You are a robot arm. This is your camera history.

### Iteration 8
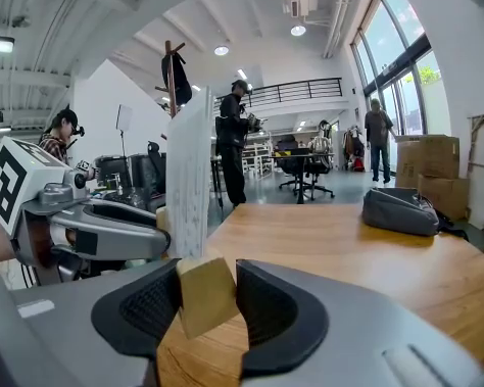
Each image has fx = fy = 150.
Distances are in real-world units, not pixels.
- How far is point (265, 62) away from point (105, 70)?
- about 5.27 m
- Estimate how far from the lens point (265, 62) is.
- about 4.69 m
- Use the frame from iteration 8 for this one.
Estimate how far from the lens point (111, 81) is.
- about 1.84 m
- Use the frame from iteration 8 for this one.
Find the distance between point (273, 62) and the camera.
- about 4.69 m

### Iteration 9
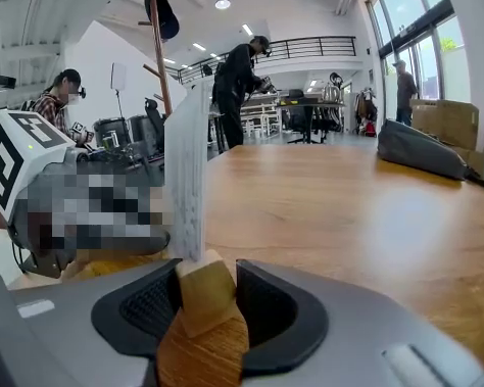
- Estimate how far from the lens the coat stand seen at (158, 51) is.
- about 0.44 m
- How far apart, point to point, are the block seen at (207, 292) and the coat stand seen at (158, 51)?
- about 0.82 m
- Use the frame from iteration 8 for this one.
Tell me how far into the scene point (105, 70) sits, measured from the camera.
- about 1.66 m
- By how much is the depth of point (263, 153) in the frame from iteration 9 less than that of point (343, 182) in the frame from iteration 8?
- 2.92 m
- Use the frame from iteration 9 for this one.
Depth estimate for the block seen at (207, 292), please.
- about 0.10 m
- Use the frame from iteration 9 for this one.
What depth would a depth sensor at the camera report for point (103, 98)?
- about 1.67 m
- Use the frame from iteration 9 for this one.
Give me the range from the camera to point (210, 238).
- about 0.19 m
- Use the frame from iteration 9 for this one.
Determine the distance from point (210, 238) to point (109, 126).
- about 2.80 m
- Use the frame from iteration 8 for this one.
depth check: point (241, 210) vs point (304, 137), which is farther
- point (304, 137)
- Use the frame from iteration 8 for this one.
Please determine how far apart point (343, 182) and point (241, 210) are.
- about 3.64 m
